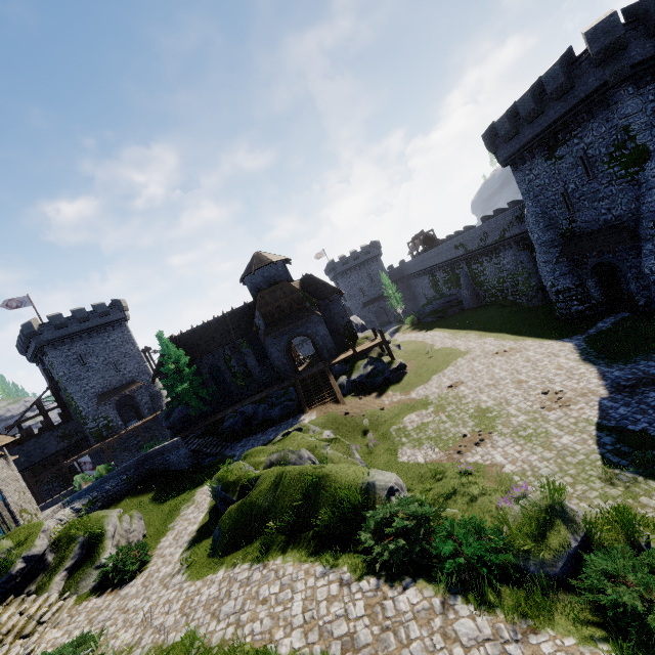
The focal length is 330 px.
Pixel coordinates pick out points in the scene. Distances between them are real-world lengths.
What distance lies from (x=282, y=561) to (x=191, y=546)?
6.00 m

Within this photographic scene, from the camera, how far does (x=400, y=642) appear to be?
22.1 ft

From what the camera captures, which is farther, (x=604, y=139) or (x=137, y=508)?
(x=137, y=508)

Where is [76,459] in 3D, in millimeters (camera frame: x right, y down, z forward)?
(-28698, 15021, 37406)

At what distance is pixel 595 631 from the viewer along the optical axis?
5906 millimetres

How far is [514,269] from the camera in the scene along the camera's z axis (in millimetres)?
37625

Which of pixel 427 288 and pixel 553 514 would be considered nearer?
pixel 553 514

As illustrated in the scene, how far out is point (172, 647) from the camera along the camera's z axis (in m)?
8.52

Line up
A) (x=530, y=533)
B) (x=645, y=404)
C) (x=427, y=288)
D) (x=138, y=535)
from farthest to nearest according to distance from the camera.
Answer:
(x=427, y=288) > (x=138, y=535) > (x=645, y=404) > (x=530, y=533)

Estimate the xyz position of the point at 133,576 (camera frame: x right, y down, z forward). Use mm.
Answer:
(-7879, 10124, 13305)

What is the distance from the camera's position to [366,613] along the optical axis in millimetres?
7512

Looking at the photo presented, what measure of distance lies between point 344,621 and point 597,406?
14.2 m

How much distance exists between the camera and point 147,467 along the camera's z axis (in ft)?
85.4

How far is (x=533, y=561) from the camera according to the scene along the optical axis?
725 cm

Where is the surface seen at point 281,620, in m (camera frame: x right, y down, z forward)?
(-1.11, 7.12, 7.95)

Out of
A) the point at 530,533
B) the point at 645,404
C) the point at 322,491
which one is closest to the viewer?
the point at 530,533

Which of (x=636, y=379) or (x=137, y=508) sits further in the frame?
(x=137, y=508)

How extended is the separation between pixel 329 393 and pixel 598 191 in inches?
943

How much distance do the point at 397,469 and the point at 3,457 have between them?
2291cm

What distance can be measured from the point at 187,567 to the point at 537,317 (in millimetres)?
32485

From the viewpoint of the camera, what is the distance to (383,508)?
9727 millimetres

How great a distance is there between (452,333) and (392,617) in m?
34.4

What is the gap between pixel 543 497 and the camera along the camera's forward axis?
325 inches
